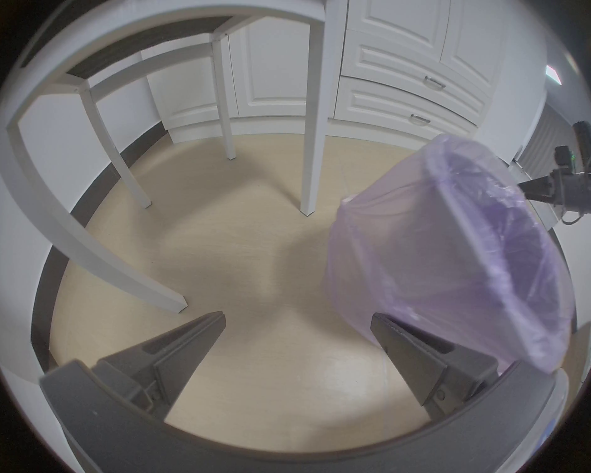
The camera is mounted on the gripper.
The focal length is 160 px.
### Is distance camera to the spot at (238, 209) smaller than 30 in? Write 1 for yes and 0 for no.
1

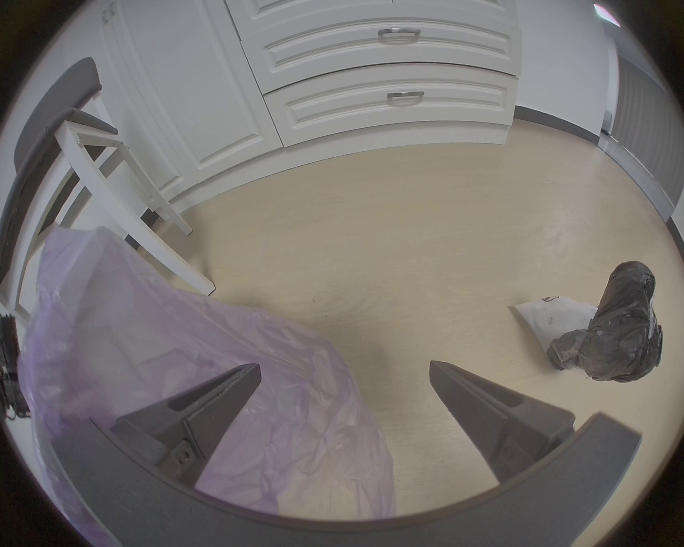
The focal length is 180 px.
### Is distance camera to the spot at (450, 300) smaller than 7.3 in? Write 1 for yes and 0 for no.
0

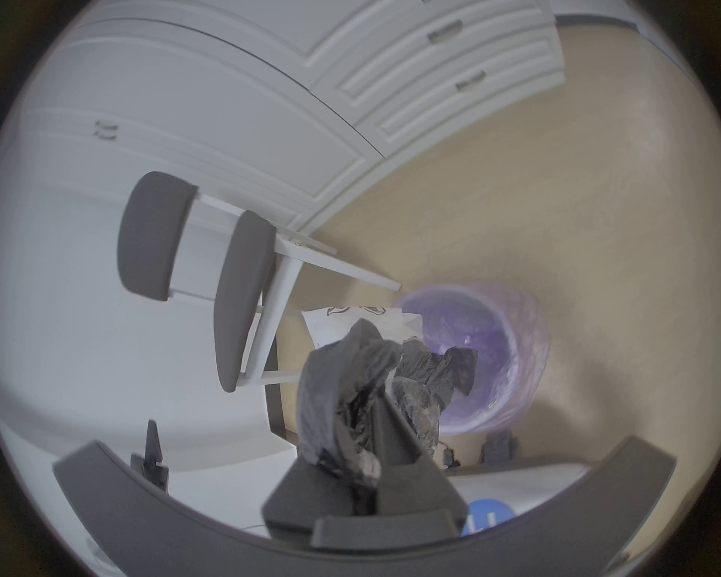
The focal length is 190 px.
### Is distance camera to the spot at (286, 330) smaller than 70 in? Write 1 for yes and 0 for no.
1

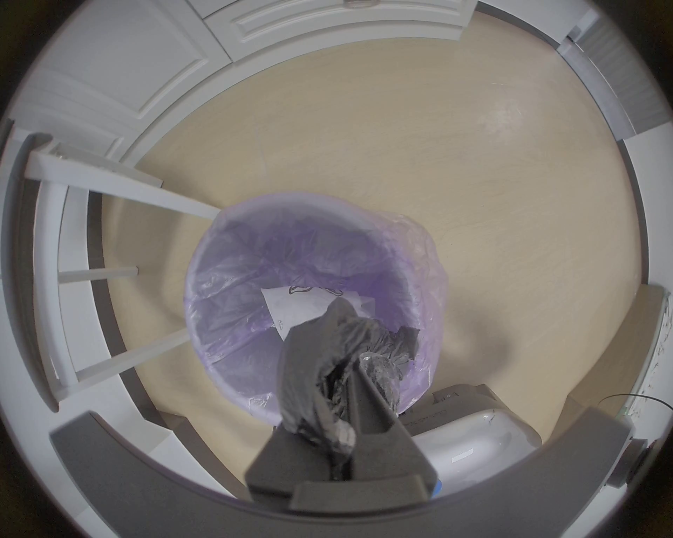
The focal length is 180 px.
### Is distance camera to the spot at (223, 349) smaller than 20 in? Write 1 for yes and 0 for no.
1

